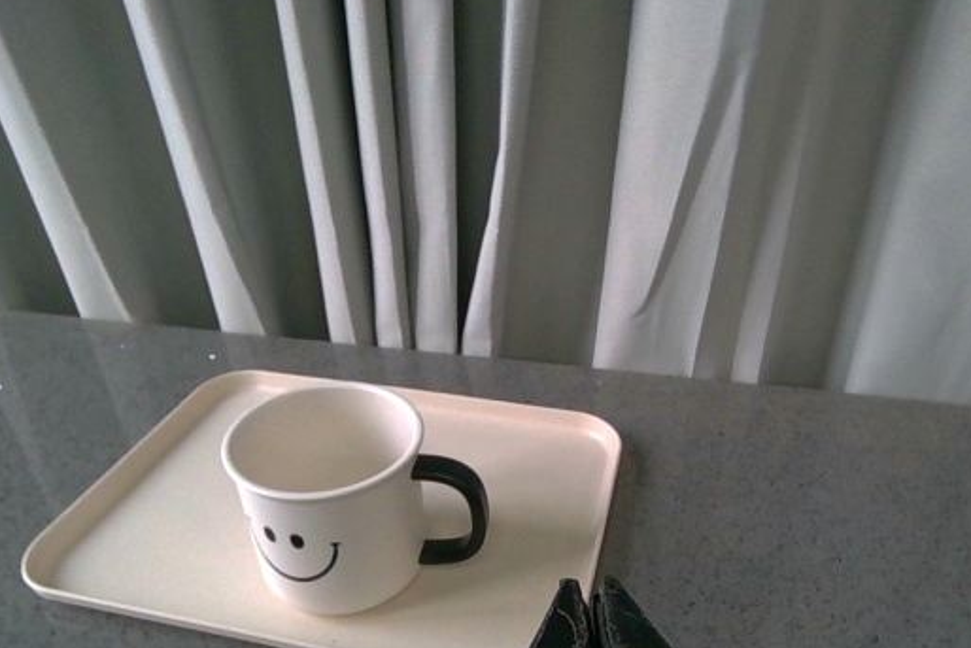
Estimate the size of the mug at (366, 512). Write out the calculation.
Real size ≈ 11.4 cm
Endpoints: (322, 385), (395, 594)
Size in the image = √((395 - 322)² + (594 - 385)²) = 221 px
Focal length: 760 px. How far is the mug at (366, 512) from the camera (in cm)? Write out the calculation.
Depth = focal length · real size / size in the image = 760 · 11.4 / 221 = 39.2 cm
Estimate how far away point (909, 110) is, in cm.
44.4
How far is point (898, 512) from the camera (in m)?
0.447
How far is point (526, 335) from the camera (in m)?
0.596
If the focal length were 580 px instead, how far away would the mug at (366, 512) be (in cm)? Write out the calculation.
Depth = focal length · real size / size in the image = 580 · 11.4 / 221 = 29.9 cm
